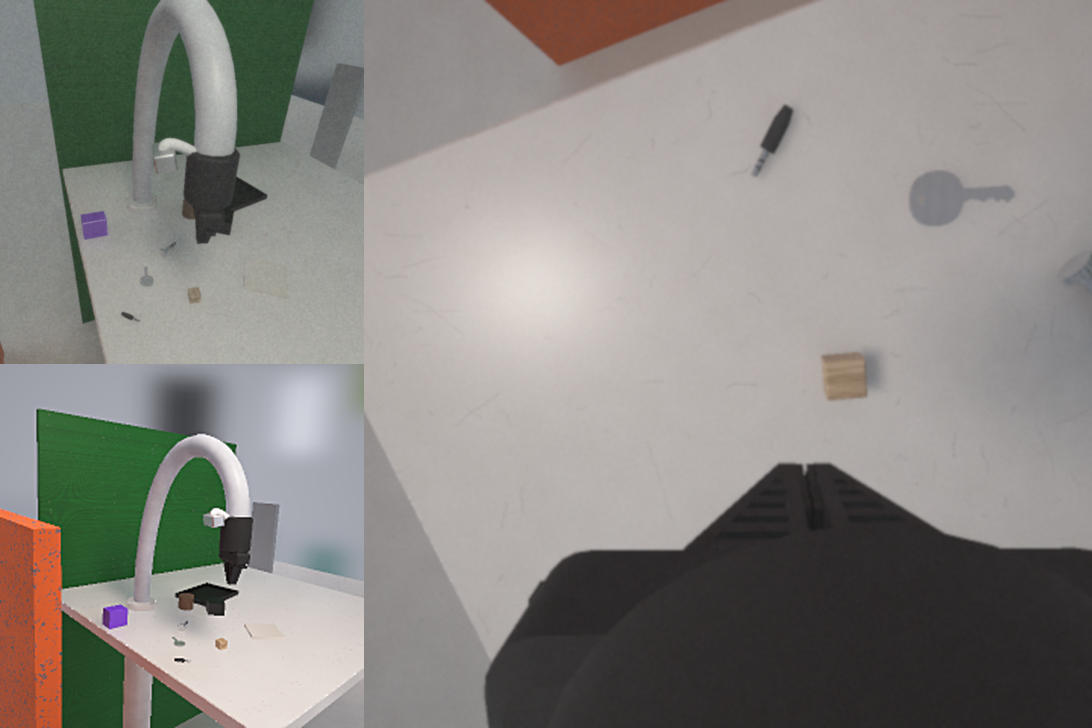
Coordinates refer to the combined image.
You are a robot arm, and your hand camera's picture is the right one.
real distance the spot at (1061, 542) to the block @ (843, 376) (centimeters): 16.5
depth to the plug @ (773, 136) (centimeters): 27.1
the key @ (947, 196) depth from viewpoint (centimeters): 27.6
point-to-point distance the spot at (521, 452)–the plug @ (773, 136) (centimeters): 21.5
